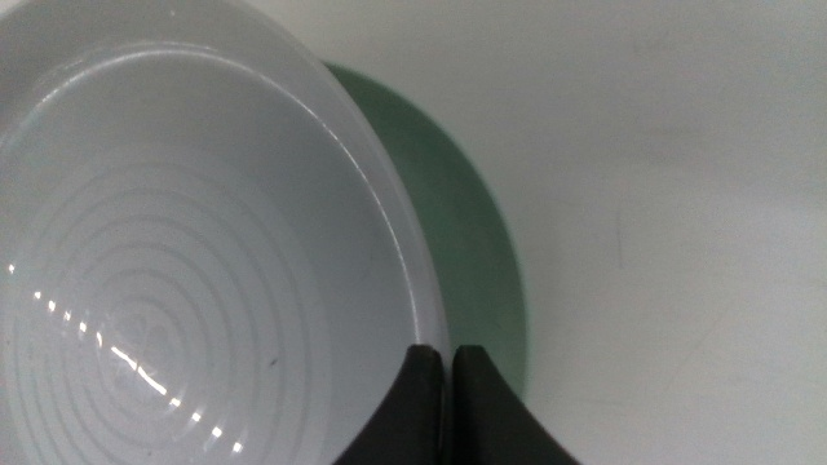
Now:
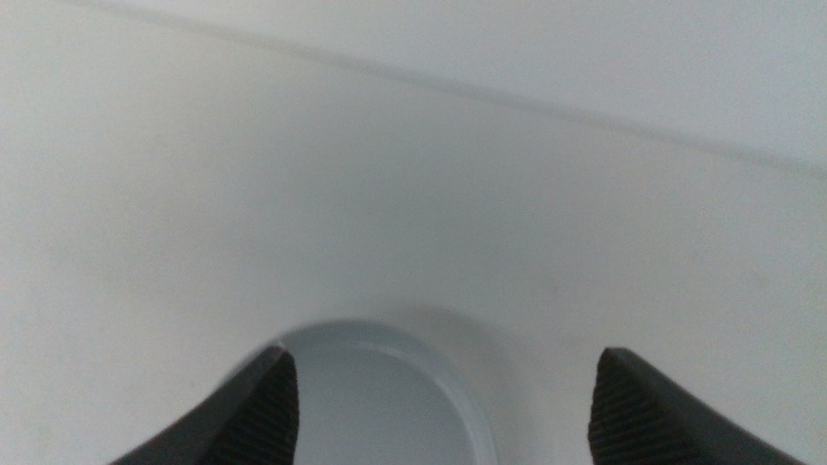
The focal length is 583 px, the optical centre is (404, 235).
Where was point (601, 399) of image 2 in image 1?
on the gripper
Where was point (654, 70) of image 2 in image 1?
out of view
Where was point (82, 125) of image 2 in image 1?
out of view
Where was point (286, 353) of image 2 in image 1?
on the gripper
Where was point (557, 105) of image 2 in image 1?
out of view
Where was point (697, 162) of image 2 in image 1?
out of view
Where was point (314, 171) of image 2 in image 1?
out of view
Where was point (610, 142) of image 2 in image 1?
out of view
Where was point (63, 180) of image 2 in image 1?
out of view
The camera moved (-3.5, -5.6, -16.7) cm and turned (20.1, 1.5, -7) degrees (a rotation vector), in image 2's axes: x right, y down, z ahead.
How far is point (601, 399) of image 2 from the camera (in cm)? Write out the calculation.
Same point in image 1: it moves with the camera, so can't triangulate
Estimated depth ~ 11.3 cm
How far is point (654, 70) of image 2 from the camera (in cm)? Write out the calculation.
Same point in image 1: out of view, so can't triangulate
Estimated depth ~ 40.8 cm
